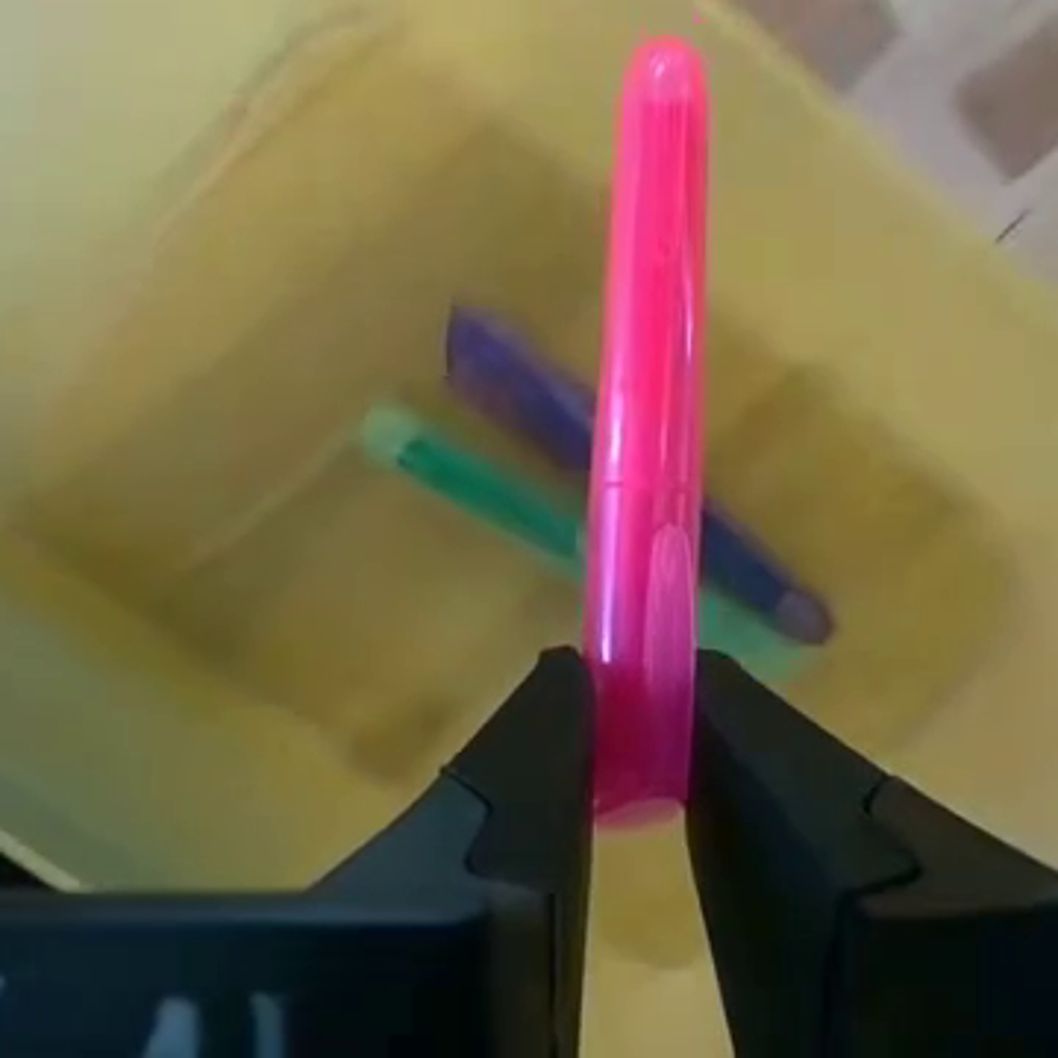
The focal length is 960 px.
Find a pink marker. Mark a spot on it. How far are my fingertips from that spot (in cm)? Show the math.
Where the fingertips would meet: at (647, 705), depth ~ 11.0 cm
Pink marker: at (648, 454), depth ~ 9.7 cm
Ahead = object depth - fingertip depth = 9.7 - 11.0 = -1.3 cm
Right of the fingertips ~ -0.1 cm
Down from the fingertips ~ -2.8 cm
Distance = sqrt(ahead**2 + right**2 + down**2) = sqrt((-1.3)**2 + (-0.1)**2 + (-2.8)**2) = 3.1 cm
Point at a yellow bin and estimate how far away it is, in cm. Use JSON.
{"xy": [13, 524], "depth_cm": 17.0}
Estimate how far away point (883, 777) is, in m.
0.074
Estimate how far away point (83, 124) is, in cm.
16.1
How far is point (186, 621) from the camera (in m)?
0.176
